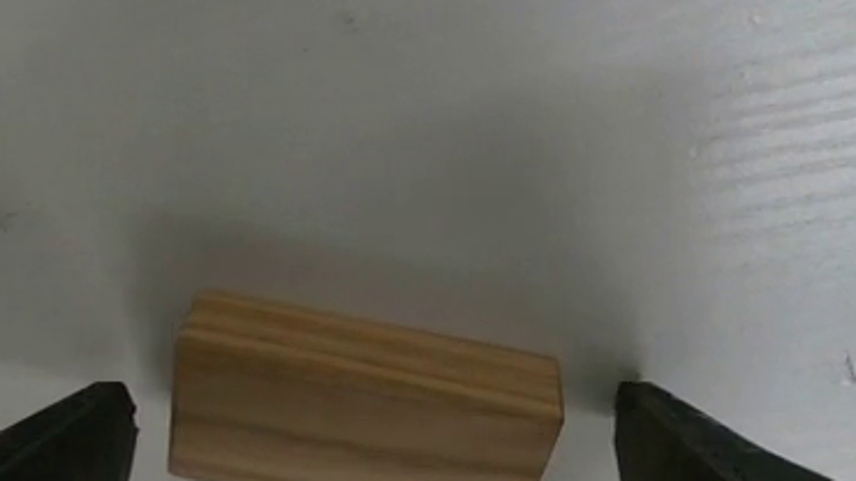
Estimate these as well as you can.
distance from fingertips to the wood block tower near (362, 417) - 1.1 cm
